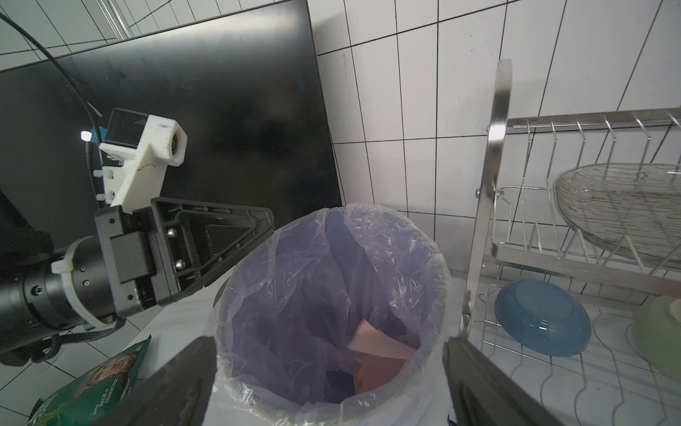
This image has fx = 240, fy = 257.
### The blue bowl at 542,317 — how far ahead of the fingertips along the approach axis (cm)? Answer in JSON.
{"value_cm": 18.7}

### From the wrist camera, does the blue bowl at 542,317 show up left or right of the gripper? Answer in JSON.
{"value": "right"}

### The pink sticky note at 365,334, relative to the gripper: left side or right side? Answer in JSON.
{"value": "right"}

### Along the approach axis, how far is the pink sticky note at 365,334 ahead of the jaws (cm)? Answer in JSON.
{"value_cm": 21.4}

